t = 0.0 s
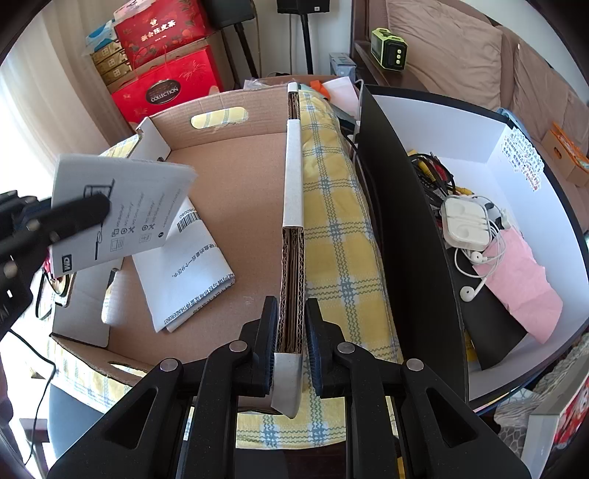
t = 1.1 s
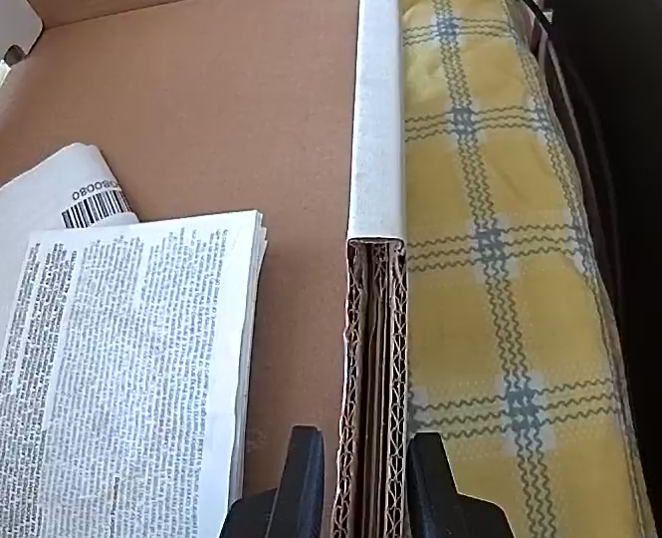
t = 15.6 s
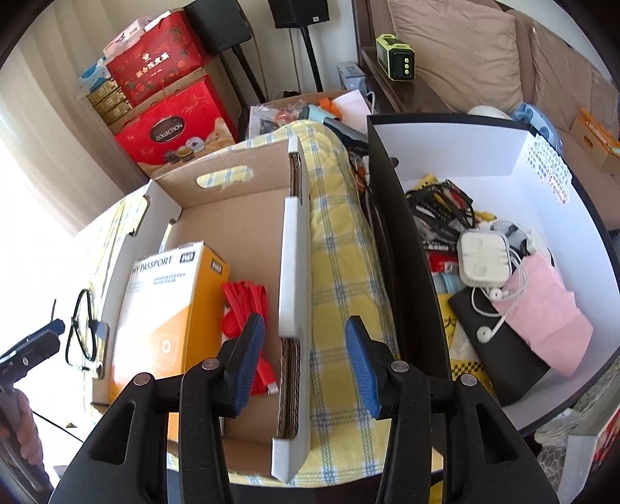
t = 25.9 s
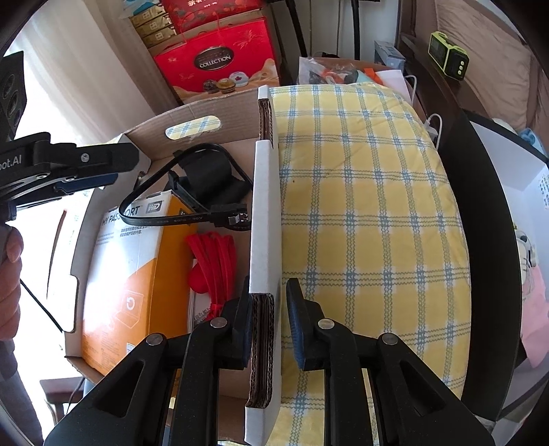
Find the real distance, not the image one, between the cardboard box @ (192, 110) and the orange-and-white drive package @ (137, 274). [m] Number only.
0.164
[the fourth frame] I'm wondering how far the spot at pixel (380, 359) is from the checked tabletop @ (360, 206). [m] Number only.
0.129
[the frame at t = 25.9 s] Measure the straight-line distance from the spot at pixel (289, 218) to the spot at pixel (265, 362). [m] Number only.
0.114
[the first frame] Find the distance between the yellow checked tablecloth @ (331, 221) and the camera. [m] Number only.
0.175
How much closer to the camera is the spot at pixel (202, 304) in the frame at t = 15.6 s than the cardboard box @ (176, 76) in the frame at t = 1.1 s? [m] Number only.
0.065
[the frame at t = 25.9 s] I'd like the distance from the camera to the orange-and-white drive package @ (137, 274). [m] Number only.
0.113
